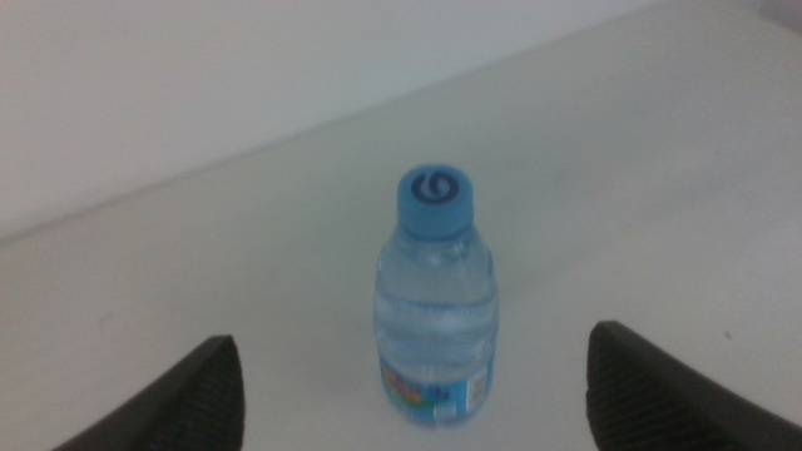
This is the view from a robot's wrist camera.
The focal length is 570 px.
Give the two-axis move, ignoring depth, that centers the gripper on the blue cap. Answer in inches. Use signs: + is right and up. [+0.4, +0.1]
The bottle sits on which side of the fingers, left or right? right
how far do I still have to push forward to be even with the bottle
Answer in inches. 4.5
